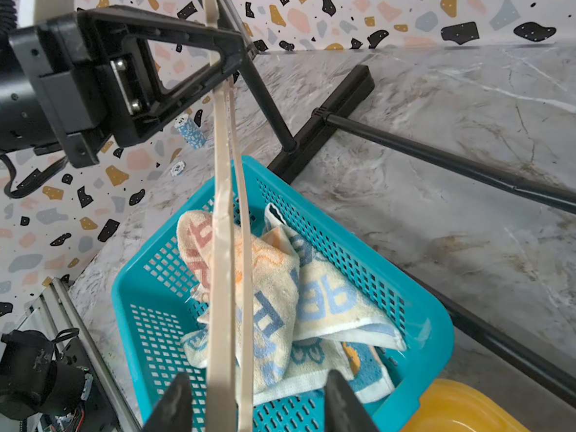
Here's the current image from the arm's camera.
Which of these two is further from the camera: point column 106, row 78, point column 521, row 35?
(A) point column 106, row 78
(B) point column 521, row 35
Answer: (B) point column 521, row 35
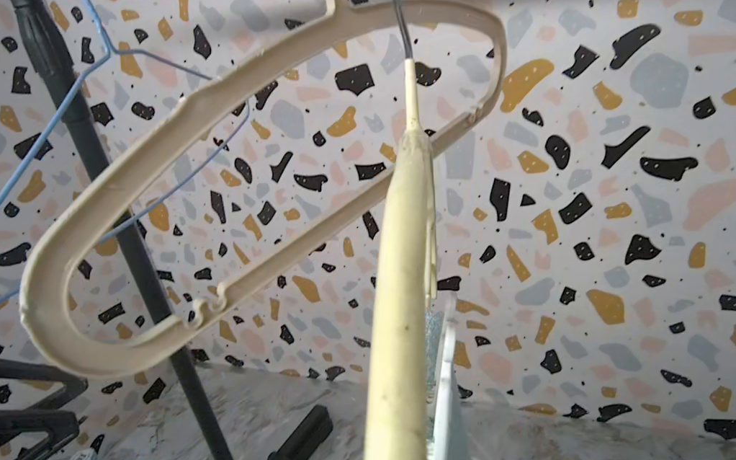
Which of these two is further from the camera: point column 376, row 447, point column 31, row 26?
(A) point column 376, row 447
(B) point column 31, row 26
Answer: (B) point column 31, row 26
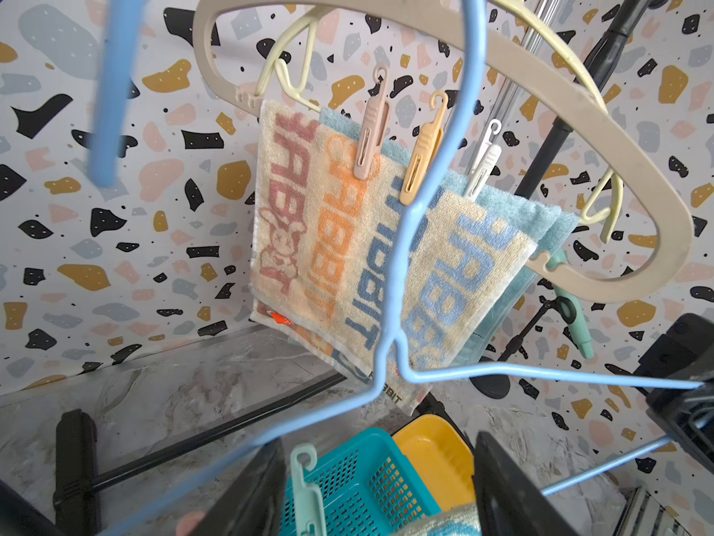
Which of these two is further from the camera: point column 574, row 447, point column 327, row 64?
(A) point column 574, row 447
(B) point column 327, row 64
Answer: (A) point column 574, row 447
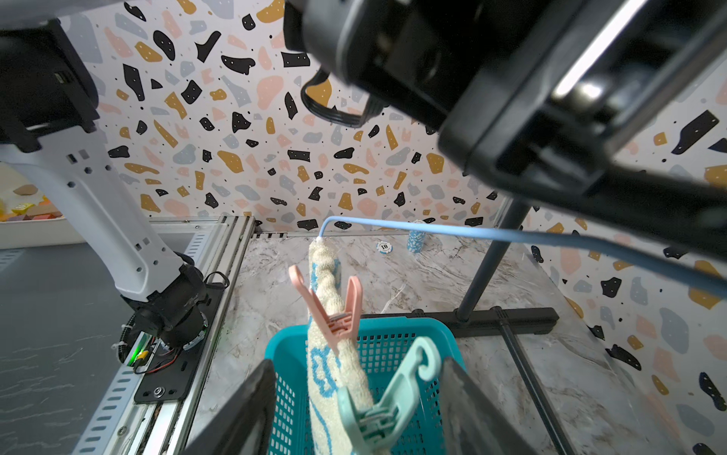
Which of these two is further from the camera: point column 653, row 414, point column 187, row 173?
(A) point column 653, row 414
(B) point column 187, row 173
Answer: (B) point column 187, row 173
